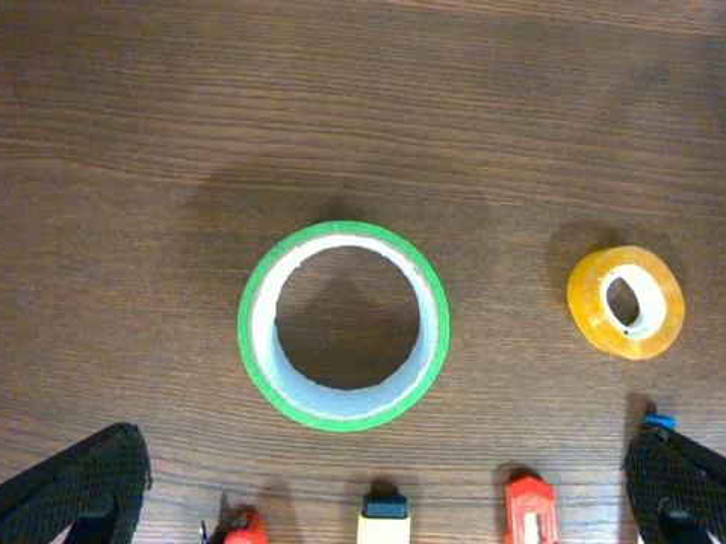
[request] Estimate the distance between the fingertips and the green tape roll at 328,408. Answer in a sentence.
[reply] Right now, the green tape roll at 328,408 is 0.125 m from the gripper tips.
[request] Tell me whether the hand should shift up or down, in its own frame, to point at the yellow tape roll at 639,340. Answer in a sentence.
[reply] In gripper coordinates, the vertical direction toward the yellow tape roll at 639,340 is down.
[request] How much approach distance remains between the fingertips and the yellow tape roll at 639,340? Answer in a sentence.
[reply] The approach-axis offset between the TCP and the yellow tape roll at 639,340 is 0.137 m.
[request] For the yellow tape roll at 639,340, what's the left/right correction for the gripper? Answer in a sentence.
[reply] The side offset from the fingertips to the yellow tape roll at 639,340 works out to 0.126 m to the right.
